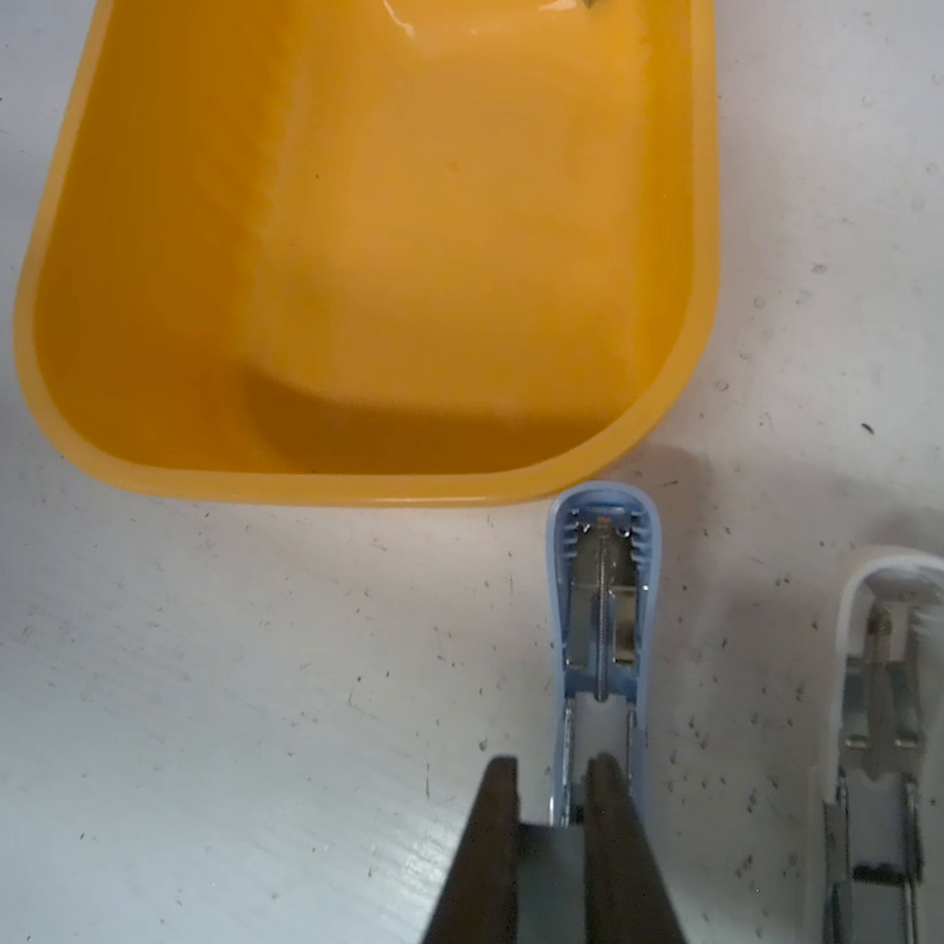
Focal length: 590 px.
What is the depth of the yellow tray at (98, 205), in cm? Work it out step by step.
True size ≈ 16.1 cm
Edges: (37, 219), (719, 219)
Apparent size = 719 - 37 = 682 px
Depth = focal length * true size / apparent size = 590 * 16.1 / 682 = 13.9 cm
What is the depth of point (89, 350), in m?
0.15
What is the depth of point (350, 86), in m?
0.23
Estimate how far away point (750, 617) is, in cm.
16.5
